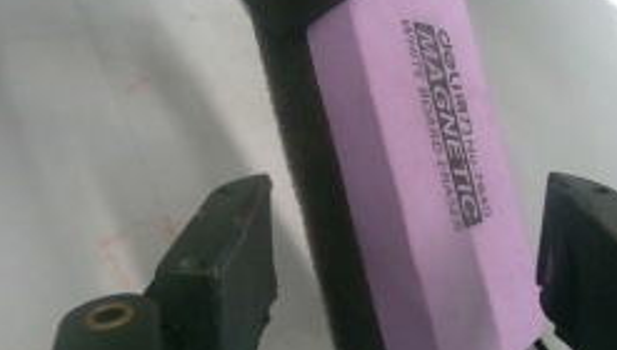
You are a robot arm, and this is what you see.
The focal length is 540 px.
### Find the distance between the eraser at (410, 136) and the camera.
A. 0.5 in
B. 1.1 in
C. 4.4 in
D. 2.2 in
C

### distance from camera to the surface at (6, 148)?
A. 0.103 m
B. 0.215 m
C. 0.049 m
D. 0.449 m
B

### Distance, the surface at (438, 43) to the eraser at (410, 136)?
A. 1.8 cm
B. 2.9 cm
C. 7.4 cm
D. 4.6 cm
B

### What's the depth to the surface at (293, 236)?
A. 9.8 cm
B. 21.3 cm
B

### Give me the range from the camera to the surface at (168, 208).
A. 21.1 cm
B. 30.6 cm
A

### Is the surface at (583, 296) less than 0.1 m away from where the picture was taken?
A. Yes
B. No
A

